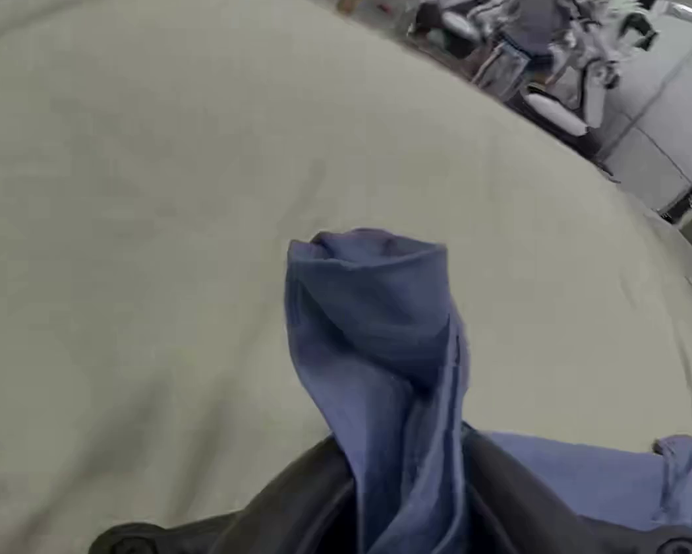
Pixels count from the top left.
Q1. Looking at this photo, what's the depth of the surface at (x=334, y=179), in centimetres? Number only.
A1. 37.5

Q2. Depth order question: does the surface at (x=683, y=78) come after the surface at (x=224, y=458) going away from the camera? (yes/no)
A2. Yes.

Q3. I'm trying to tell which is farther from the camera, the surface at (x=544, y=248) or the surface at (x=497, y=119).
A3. surface at (x=497, y=119)

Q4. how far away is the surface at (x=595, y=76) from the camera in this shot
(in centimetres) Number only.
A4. 187.8

